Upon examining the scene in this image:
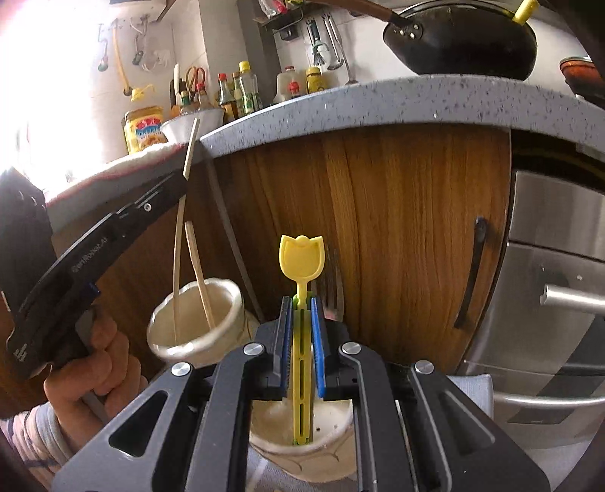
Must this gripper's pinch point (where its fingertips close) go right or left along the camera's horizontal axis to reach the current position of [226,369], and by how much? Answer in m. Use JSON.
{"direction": "left", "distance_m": 0.025}

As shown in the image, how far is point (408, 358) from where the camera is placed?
0.335 meters

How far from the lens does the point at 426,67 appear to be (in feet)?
0.941

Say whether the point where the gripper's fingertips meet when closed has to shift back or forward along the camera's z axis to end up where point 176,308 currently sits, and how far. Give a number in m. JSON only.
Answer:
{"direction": "forward", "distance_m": 0.038}

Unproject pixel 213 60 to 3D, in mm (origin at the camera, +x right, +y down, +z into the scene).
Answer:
(-318, -696, 608)

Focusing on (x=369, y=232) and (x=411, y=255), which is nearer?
(x=411, y=255)

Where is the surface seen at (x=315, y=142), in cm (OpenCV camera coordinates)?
(1.9, -12.8, 26.2)

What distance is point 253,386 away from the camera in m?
0.066

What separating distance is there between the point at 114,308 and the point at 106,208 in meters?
0.165

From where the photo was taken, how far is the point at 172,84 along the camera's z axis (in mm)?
590

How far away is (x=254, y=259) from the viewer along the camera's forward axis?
47.1 cm

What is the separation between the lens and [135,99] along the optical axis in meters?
0.549

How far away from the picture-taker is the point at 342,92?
0.184 metres

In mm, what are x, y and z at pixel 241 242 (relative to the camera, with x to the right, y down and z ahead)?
(-120, -13, 471)

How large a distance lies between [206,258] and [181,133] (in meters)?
0.333

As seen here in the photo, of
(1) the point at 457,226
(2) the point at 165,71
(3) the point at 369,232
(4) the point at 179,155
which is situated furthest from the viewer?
(2) the point at 165,71

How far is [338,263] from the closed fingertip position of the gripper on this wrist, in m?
0.213

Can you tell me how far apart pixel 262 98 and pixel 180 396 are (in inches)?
34.78

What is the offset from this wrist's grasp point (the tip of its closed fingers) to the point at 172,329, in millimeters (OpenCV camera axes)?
(-105, 30, 33)

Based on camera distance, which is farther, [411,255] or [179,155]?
[179,155]

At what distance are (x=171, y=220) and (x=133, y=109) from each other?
2.140ft

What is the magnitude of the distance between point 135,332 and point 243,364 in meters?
0.393

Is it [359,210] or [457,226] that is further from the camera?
[359,210]

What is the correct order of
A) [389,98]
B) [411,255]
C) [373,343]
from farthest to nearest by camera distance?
[373,343] → [411,255] → [389,98]

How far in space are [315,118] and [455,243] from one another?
0.658 feet

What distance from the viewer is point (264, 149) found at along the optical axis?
12.43 inches

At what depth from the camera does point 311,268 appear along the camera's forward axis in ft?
0.412
